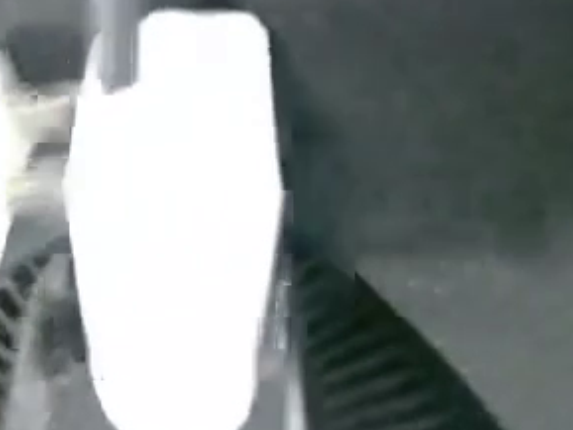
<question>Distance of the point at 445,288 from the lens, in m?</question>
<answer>0.140</answer>
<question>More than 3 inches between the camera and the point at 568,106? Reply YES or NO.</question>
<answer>YES.</answer>
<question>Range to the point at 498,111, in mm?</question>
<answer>115</answer>
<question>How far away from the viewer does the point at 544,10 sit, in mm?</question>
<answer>104</answer>
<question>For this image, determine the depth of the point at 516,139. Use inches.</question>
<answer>4.7</answer>
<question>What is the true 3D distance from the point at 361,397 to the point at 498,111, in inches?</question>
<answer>1.5</answer>
